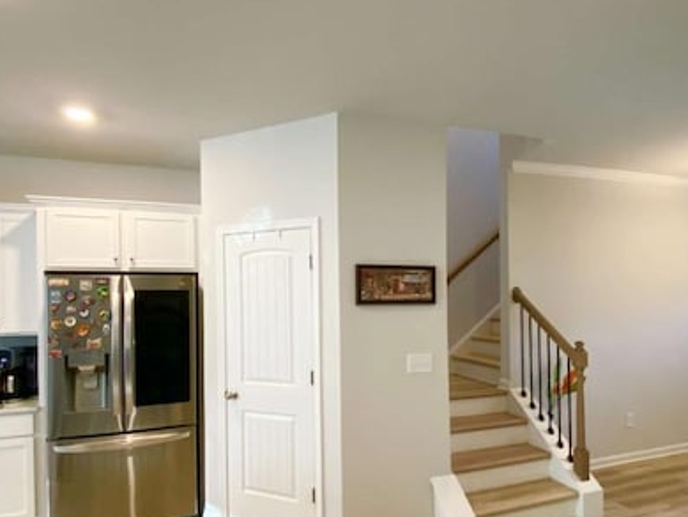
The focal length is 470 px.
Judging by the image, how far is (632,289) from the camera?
4.44 metres

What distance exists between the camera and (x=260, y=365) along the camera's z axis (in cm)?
324

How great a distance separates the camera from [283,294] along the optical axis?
3190mm

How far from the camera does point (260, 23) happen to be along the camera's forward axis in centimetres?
216

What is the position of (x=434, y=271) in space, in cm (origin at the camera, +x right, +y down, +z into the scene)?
(62, 10, 318)

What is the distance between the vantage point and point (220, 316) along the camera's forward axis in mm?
3421

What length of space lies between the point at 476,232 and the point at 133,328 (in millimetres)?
3797

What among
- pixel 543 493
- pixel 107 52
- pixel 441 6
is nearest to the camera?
pixel 441 6

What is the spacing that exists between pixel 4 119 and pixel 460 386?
12.9ft

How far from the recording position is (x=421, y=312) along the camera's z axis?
10.3 ft

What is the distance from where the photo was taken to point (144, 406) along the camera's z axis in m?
3.33

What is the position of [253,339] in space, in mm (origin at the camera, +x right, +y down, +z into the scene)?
(-616, 572, 3289)

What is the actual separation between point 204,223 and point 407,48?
200cm

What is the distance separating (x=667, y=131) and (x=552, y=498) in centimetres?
277

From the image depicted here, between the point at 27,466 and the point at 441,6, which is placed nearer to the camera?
the point at 441,6

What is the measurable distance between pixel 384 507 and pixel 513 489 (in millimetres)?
1029

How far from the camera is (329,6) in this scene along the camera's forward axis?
2016 millimetres

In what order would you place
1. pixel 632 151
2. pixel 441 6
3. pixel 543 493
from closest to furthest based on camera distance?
1. pixel 441 6
2. pixel 543 493
3. pixel 632 151

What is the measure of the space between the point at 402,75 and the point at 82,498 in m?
3.35

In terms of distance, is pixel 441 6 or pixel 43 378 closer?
pixel 441 6

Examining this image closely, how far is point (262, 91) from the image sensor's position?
9.20ft

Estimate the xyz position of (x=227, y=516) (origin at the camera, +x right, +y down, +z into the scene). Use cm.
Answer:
(-82, 184, 327)
